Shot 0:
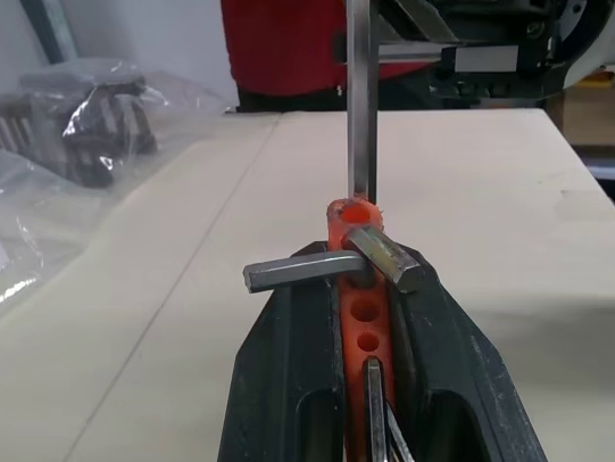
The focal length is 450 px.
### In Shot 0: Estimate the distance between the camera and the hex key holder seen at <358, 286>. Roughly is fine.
77mm

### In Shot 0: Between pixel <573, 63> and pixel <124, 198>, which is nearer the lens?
Pixel <573, 63>

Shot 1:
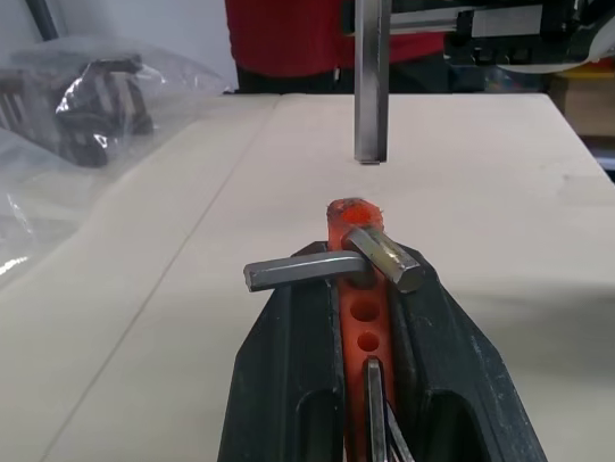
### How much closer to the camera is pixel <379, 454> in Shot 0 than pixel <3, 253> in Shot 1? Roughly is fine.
304mm

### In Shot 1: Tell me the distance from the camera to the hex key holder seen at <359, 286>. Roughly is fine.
77mm

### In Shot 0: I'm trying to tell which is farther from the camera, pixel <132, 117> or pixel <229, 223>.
Pixel <132, 117>

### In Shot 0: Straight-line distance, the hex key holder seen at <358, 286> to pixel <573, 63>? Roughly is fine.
103mm

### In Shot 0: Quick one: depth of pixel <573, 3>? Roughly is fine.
125mm

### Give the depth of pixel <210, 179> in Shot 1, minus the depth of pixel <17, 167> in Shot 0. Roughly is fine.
85mm

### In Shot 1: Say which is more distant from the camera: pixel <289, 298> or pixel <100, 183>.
Pixel <100, 183>

